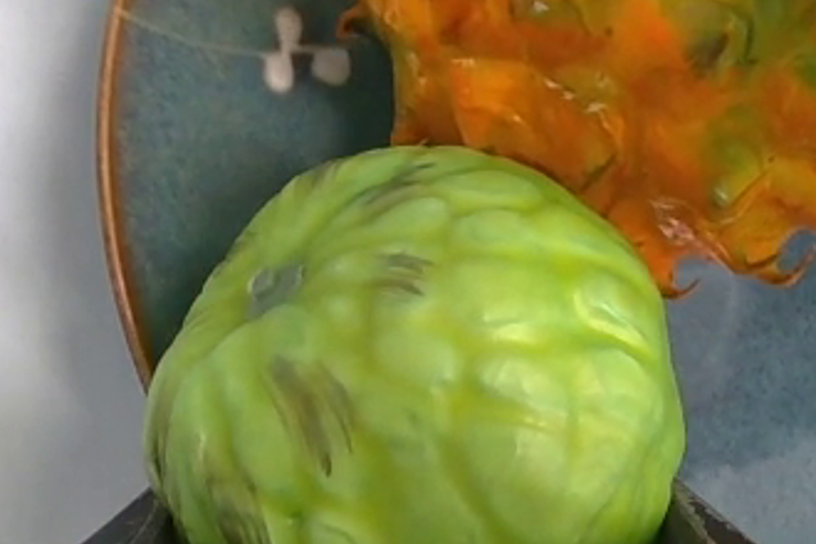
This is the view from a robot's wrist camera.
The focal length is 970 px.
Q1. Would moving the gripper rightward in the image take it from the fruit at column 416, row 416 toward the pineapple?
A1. yes

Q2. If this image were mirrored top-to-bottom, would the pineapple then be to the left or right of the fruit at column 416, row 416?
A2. right

